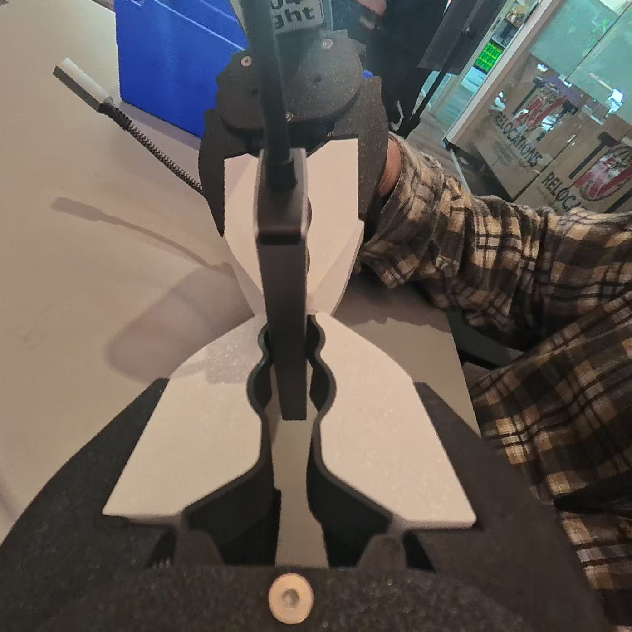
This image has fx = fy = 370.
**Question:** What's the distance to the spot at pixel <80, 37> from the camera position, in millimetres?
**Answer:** 468 millimetres

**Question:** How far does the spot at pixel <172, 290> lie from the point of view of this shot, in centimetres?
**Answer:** 27.1 centimetres

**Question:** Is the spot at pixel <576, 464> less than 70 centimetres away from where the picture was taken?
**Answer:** yes

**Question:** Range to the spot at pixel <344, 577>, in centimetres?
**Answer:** 4.9 centimetres

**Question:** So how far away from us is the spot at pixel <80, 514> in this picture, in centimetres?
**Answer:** 5.7 centimetres

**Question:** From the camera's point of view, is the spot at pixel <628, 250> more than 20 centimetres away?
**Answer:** yes

